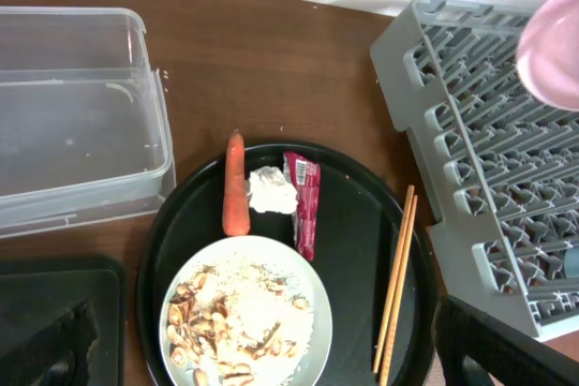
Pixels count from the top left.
Aligning the TCP with the chopstick at <413, 208> requires a shift to the right.
Measured against the claw, the red snack wrapper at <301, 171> lies right.
The distance from the camera to the chopstick at <413, 208> is 0.464 m.
Moving straight along its axis, the tool tip reaches the level of the red snack wrapper after 0.348 m.
